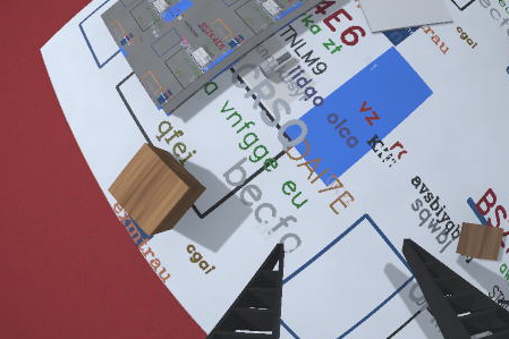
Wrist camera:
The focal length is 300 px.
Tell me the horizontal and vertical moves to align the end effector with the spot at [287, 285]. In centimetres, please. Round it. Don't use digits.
Left: three centimetres, then down: eight centimetres
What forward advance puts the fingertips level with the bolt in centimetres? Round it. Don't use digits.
Thirteen centimetres
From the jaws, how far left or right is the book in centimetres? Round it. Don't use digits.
Left: ten centimetres
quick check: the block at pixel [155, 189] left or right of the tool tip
Left
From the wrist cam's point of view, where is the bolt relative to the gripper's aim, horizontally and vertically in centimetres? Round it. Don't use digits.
Left: four centimetres, then up: nine centimetres
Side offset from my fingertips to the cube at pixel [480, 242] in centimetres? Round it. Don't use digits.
Right: thirteen centimetres
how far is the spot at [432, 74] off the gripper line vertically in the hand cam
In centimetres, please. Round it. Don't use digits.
Up: eight centimetres
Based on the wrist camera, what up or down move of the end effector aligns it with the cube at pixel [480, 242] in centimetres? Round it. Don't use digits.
Down: five centimetres
